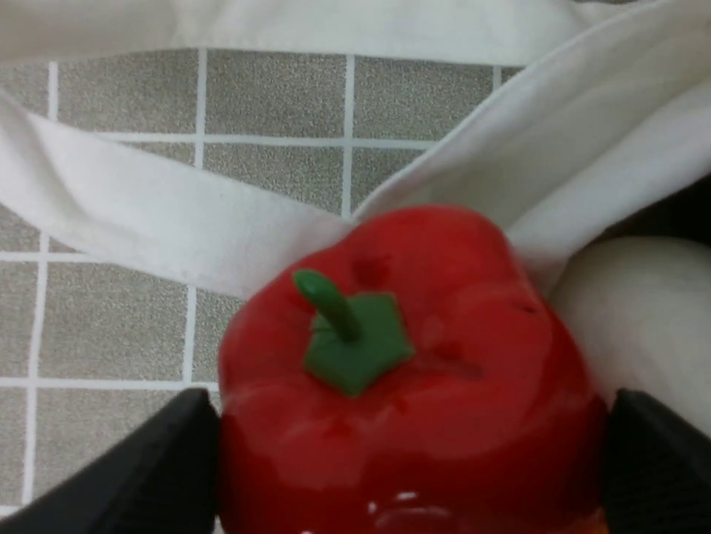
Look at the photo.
is point (294, 151) closer than 36 cm to the camera
Format: JSON
Answer: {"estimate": true}
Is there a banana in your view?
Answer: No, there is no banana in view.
camera to point (586, 482) distance pls
Give it in cm. Format: JSON
Answer: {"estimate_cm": 10.3}
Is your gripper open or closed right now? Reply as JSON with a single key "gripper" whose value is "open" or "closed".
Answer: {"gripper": "open"}
Who's closer to the camera, point (43, 129) or the green stem near (341, 320)? Format: JSON
Answer: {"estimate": "green stem near (341, 320)"}
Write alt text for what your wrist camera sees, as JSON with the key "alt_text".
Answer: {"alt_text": "A shiny red bell pepper with a green stem between two dark gripper fingers, with white fabric straps behind it on a grey cloth with a white grid."}
